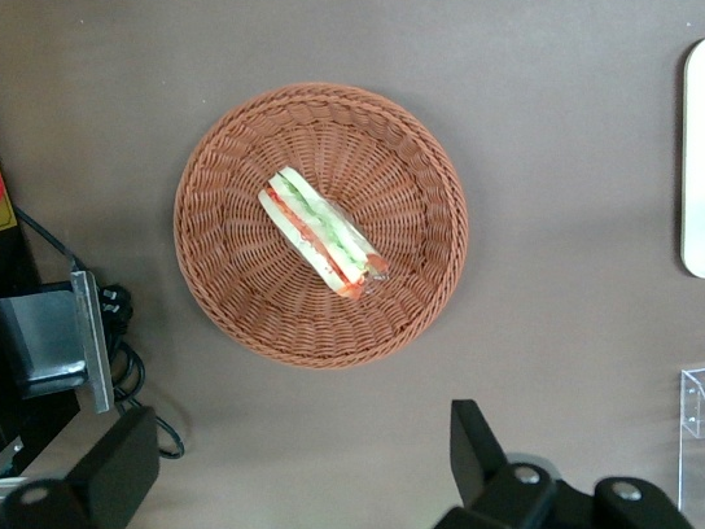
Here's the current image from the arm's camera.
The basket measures 29.2 cm across.
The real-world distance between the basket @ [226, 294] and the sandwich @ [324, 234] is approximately 15.0 cm.
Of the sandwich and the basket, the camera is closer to the sandwich.
